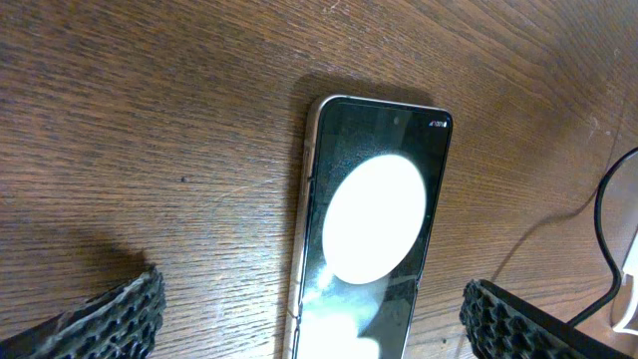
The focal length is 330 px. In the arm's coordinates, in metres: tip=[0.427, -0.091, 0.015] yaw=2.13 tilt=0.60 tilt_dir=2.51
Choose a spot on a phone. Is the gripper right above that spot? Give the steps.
Phone: at (377, 141)
Spot straight below the gripper: (273, 254)
Error right in the picture ≈ 0.040 m
Error up in the picture ≈ 0.041 m
Picture right, in the arm's axes = (cos(yaw), sin(yaw)) = (cos(2.13), sin(2.13)) = (-0.531, 0.848)
Picture up, in the arm's axes = (-sin(yaw), cos(yaw)) = (-0.848, -0.531)
Move = error right × picture right + error up × picture up = 0.040 × (-0.531, 0.848) + 0.041 × (-0.848, -0.531) = (-0.056, 0.012) m
New position = tip + move = (0.427, -0.091) + (-0.056, 0.012) = (0.371, -0.079) m
Distance to move = √((-0.056)² + 0.012²) = 0.057 m
Lined up (within 0.02 m)? 0.057 ≥ 0.02, so no
